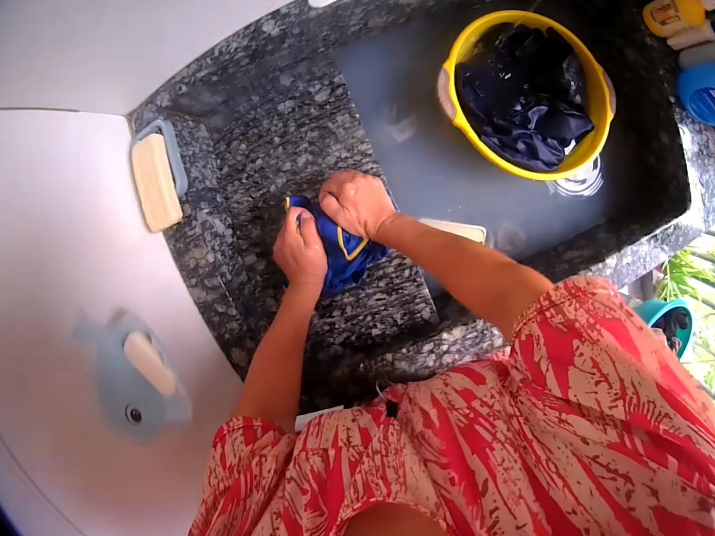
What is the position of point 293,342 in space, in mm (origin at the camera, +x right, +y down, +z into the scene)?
(-82, 94, 388)

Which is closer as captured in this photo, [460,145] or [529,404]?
[529,404]

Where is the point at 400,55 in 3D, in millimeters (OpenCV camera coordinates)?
(63, -375, 464)

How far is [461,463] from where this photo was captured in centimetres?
15.3

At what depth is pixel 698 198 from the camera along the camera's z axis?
1.022 ft

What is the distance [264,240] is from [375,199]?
9.02 inches

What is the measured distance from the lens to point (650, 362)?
0.12m

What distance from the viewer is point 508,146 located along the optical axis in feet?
1.40

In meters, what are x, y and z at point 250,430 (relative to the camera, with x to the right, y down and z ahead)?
(-0.114, 0.165, 0.279)

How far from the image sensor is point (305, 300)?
0.42m

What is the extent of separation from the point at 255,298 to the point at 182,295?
139mm

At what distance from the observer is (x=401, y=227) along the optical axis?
0.40 metres

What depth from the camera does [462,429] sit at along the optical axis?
185 mm

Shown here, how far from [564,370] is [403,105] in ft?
1.59

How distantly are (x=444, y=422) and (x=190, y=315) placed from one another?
39.4cm

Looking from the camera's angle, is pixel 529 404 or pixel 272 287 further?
pixel 272 287

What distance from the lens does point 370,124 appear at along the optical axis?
0.52m

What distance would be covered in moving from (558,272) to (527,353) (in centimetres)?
32.4

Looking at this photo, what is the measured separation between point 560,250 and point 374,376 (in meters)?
0.41

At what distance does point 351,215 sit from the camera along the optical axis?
16.39 inches

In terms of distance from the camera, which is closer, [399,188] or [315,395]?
[315,395]
